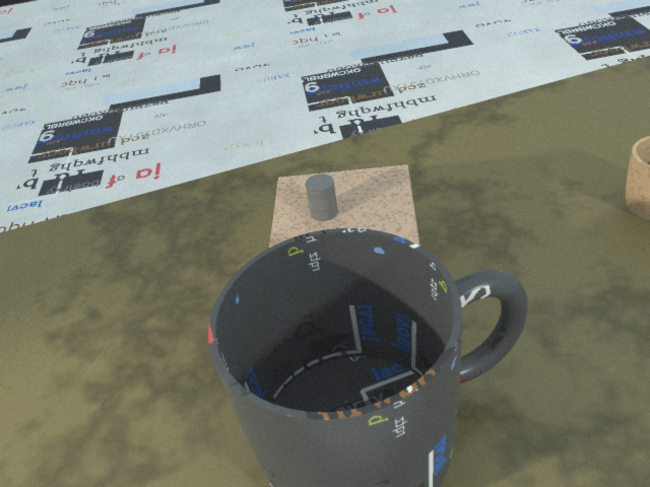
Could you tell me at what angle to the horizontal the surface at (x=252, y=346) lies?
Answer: 89°
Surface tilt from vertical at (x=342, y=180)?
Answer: 90°
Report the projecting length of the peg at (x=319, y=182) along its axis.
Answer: 0.7 inches
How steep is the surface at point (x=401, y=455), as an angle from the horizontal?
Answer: 89°
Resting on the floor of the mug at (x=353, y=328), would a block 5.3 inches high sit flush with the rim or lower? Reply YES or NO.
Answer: NO
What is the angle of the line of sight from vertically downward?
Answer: 49°
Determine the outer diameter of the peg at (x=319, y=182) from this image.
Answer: 0.5 inches
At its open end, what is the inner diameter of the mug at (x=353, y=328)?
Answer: 3.1 inches
